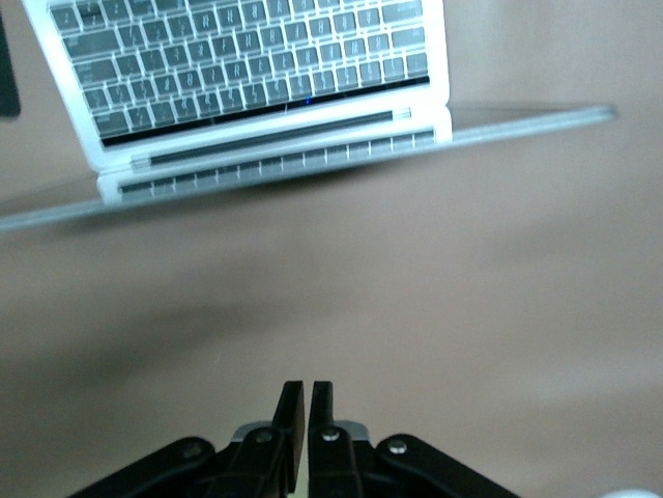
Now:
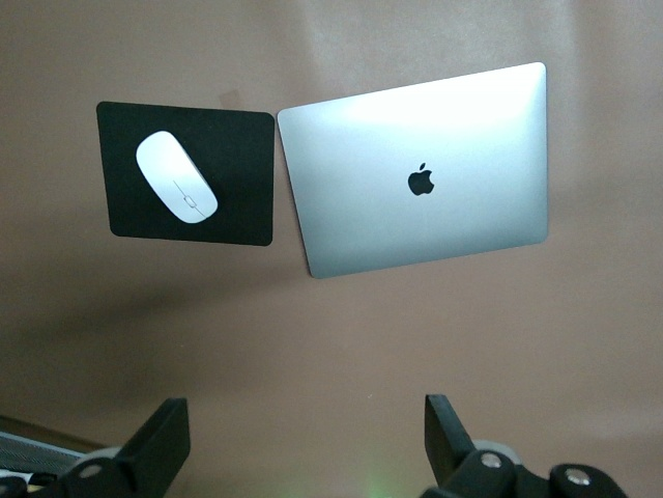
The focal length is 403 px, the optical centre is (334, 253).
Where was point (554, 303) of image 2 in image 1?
[469, 209]
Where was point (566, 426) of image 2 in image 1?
[496, 391]
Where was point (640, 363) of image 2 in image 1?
[592, 297]
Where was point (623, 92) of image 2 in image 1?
out of view
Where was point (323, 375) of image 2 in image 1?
[142, 328]
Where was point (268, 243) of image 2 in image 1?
[16, 113]
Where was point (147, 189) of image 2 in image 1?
out of view
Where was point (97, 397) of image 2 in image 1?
out of view
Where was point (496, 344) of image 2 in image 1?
[390, 275]
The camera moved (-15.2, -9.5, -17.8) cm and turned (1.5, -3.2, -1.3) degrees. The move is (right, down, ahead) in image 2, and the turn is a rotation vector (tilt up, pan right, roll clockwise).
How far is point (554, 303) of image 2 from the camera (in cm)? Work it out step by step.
In image 1: (469, 209)
Lens distortion: small
With the camera's turn undone = (469, 209) rotated by (-1.5, 3.2, 1.3) degrees = (495, 222)
Shift in y = 222 - 303 = -81 px
Pixels from centre = 222 - 253 = -31 px
Depth = (focal length * move down - pixels from centre * move ahead) / shift = (403 * (-9.5) - (-31) * (-17.8)) / (-81) = (-3828.5 - 551.8) / (-81) = -4380.3 / (-81) = 54.1 cm
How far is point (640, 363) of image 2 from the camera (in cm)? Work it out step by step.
In image 1: (592, 297)
Lens distortion: small
With the camera's turn undone = (592, 297) rotated by (-1.5, 3.2, 1.3) degrees = (625, 316)
Shift in y = 316 - 363 = -47 px
Pixels from centre = 316 - 253 = 63 px
Depth = (focal length * move down - pixels from centre * move ahead) / shift = (403 * (-9.5) - 63 * (-17.8)) / (-47) = (-3828.5 - (-1121.4)) / (-47) = -2707.1 / (-47) = 57.6 cm
